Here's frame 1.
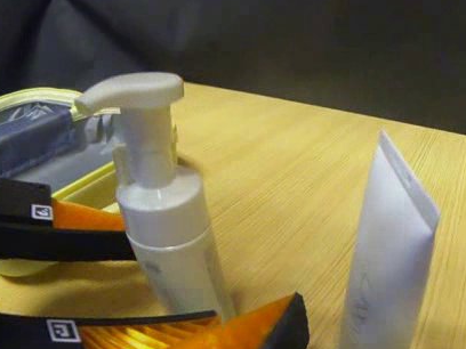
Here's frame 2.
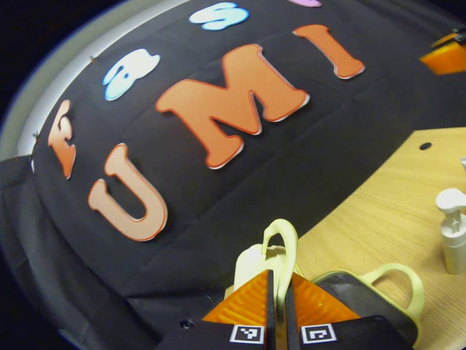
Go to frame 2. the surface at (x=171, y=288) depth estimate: 59.8 centimeters
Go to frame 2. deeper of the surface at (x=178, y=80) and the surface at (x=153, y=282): the surface at (x=153, y=282)
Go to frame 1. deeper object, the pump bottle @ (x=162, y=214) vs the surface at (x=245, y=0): the surface at (x=245, y=0)
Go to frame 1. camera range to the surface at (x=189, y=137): 55.2 centimeters
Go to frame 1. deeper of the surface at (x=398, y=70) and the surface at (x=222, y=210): the surface at (x=398, y=70)
